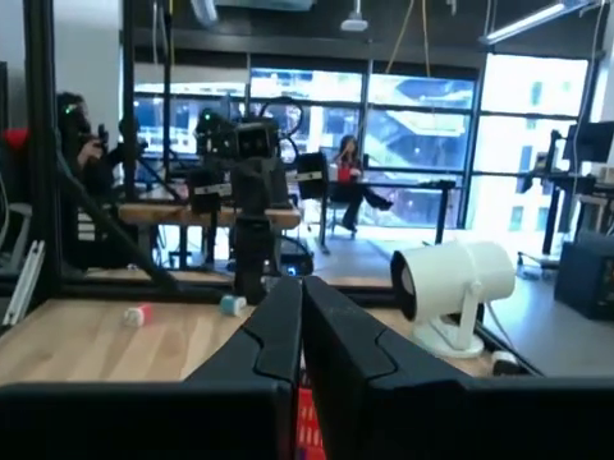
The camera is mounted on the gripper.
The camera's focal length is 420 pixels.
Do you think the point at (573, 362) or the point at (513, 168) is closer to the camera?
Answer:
The point at (573, 362).
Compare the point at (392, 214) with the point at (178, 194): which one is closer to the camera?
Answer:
The point at (178, 194).
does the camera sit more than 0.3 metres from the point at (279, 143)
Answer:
Yes.
